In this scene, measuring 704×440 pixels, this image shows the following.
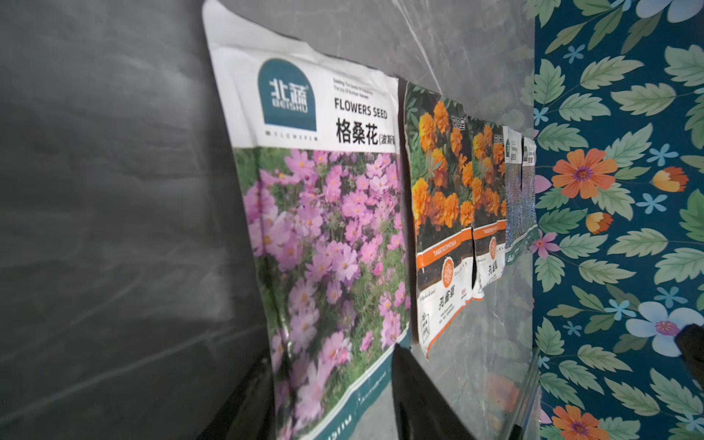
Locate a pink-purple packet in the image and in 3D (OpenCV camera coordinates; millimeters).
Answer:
(327, 228), at (-6, 3, 110)

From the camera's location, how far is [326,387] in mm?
112

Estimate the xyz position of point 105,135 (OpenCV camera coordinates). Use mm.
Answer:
(-64, -22, 67)

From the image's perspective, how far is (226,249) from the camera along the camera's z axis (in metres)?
0.09

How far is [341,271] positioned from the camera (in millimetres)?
118

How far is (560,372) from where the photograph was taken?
544 mm

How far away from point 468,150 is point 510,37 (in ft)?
0.79

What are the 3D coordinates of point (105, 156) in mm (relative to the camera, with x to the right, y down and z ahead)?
(-64, -17, 67)

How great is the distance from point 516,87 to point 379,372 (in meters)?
0.42

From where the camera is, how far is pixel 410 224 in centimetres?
17.3

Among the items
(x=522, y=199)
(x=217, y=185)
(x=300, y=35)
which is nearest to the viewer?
(x=217, y=185)

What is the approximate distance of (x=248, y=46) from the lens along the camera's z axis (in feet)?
0.29

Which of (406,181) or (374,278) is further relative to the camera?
(406,181)

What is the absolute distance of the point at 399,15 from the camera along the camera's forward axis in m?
0.16

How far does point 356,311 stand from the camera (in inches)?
4.95

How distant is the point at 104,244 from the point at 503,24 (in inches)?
17.92

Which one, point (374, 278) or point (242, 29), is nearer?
point (242, 29)

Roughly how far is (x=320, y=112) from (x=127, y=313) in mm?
94
